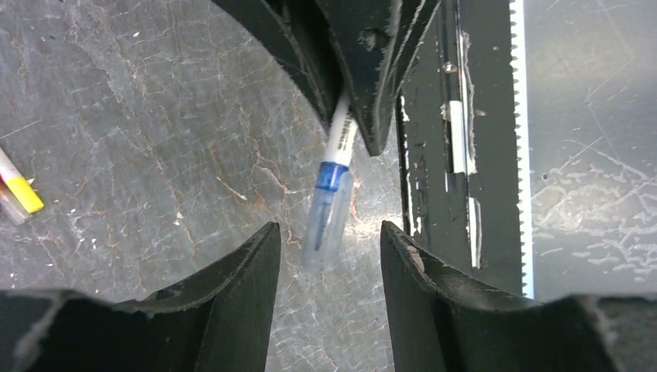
sensor-to-spot at pixel 297,122 distance (m): 0.309
sensor-to-spot at pixel 272,127 distance (m): 0.307
sensor-to-spot at pixel 561,45 distance (m): 0.326
sensor-to-spot at pixel 228,238 distance (m): 0.312
sensor-to-spot at pixel 248,276 distance (m): 0.090
sensor-to-spot at pixel 80,158 distance (m): 0.292
the spot at pixel 482,51 camera range (m): 0.319
